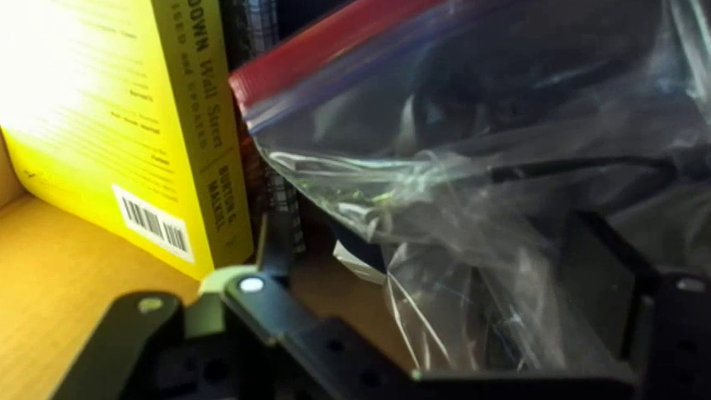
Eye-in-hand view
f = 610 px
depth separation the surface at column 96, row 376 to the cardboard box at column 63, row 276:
22 centimeters.
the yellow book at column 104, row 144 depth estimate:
28 centimeters.
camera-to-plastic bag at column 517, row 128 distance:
17 centimeters.
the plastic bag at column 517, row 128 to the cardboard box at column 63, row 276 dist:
25 centimeters.
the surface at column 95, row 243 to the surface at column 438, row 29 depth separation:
17 centimeters.
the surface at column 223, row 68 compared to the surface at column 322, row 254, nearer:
The surface at column 223, row 68.
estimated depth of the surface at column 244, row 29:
23 centimeters.
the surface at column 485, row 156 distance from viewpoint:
18 centimeters.
